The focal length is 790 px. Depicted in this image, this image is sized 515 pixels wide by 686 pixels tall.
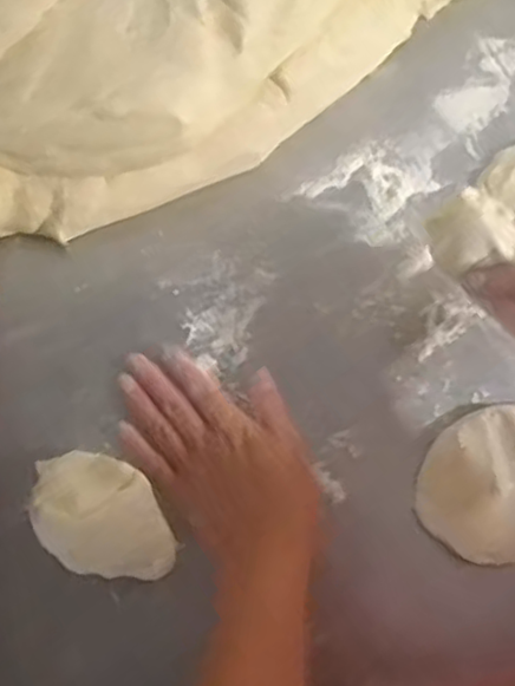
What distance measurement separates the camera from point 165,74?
492mm

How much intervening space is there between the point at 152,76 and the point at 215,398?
210 millimetres

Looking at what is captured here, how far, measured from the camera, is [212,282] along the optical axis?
55.2cm

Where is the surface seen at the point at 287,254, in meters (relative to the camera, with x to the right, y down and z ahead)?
(0.021, -0.063, 0.560)

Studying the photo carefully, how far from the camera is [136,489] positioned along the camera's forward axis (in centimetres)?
48.2

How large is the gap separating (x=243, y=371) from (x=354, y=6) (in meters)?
0.27

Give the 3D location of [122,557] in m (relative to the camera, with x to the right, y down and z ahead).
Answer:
(-0.082, 0.129, 0.476)

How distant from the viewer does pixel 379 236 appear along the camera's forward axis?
56.9 cm

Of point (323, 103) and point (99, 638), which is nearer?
point (99, 638)

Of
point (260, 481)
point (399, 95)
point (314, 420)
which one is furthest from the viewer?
point (399, 95)

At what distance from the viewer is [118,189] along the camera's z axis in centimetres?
53.1

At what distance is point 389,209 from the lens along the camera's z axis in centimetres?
57.2

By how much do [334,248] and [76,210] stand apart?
7.26 inches

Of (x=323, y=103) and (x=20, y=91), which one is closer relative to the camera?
(x=20, y=91)

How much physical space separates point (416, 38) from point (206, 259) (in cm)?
24.4

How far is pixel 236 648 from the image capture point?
452mm

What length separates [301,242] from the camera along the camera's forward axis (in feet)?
1.85

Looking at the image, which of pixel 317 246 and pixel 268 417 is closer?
pixel 268 417

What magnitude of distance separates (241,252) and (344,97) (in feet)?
0.48

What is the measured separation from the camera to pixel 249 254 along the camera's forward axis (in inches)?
21.98

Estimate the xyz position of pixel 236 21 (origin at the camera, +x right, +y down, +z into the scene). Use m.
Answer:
(-0.014, -0.208, 0.500)

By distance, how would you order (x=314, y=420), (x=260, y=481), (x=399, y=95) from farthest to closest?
(x=399, y=95)
(x=314, y=420)
(x=260, y=481)

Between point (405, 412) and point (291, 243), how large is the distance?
0.14 m
